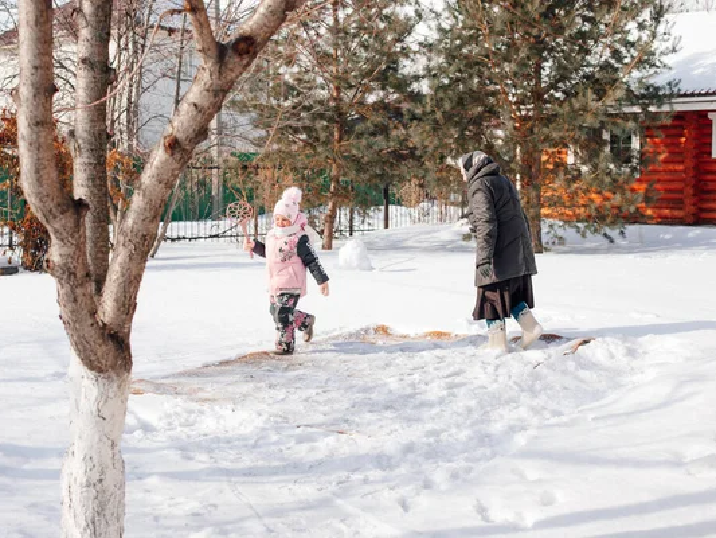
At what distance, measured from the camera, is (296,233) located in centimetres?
743

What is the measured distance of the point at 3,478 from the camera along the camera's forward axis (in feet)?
14.8

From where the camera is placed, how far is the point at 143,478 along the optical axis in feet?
15.0

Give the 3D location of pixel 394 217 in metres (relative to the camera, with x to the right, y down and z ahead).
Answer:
(1.22, -1.74, 29.68)

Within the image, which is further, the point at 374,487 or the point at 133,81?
the point at 133,81

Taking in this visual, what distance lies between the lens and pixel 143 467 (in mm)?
4720

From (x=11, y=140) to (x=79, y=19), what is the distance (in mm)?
10722

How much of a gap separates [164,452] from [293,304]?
2.65 meters

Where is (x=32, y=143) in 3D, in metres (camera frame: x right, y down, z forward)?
(-1.00, -0.38, 2.69)

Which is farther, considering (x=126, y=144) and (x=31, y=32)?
(x=126, y=144)

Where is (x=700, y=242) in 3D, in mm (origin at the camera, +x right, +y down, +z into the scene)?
(6764, -517, 17532)

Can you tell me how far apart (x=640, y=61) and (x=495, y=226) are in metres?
9.23

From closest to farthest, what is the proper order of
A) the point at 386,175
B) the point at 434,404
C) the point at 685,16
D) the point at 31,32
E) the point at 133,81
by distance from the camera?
the point at 31,32
the point at 434,404
the point at 133,81
the point at 386,175
the point at 685,16

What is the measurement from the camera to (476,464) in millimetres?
4655

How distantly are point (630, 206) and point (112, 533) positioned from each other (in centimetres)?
1332

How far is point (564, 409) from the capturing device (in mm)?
5666

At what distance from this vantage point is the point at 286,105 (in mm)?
16512

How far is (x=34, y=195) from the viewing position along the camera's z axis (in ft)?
8.92

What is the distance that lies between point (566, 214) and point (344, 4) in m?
11.6

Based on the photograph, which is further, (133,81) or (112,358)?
(133,81)

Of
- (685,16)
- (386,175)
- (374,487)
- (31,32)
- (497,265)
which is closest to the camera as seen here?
(31,32)

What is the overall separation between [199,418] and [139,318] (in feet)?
13.8

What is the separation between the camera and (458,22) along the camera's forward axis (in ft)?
50.7
